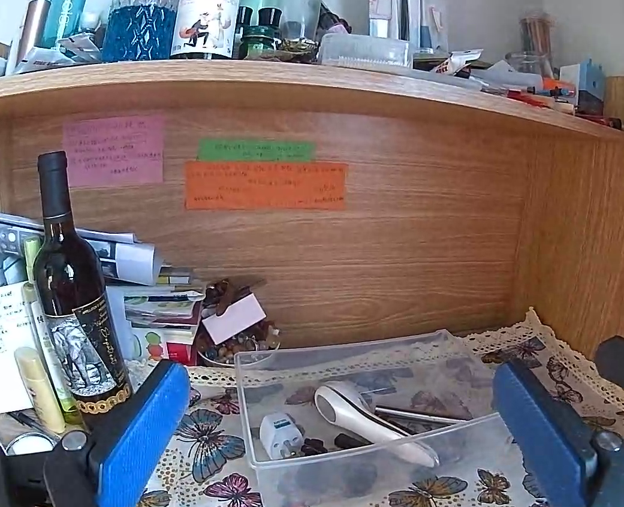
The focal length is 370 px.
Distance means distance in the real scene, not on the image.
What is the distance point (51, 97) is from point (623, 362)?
398 millimetres

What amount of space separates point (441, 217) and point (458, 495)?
386mm

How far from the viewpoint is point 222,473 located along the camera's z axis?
11.35 inches

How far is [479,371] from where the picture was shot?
0.38 m

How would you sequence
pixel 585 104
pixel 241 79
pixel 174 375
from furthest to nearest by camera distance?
pixel 585 104 > pixel 241 79 > pixel 174 375

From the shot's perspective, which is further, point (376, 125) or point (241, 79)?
point (376, 125)

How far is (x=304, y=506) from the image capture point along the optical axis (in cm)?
25.8

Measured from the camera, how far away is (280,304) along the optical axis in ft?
1.67

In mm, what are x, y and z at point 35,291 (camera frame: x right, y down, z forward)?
(-271, 35, 283)

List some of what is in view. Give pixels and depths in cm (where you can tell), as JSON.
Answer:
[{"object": "metal rod", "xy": [420, 415], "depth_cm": 36.4}, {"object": "wine bottle", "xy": [74, 301], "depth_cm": 26.2}, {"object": "white plug adapter", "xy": [279, 432], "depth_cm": 30.5}, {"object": "cluttered shelf", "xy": [252, 80], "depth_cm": 22.4}, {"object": "clear plastic box", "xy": [282, 470]}]

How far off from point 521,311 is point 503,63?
40.0cm

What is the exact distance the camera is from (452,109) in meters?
0.29

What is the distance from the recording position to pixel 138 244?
0.34m

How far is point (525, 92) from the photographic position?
0.28 meters

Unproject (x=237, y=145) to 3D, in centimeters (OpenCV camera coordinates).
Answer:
(-9.3, -13.2, 43.6)

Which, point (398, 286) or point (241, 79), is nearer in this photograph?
point (241, 79)

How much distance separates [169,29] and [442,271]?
0.49m

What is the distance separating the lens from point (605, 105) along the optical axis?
1.131 ft
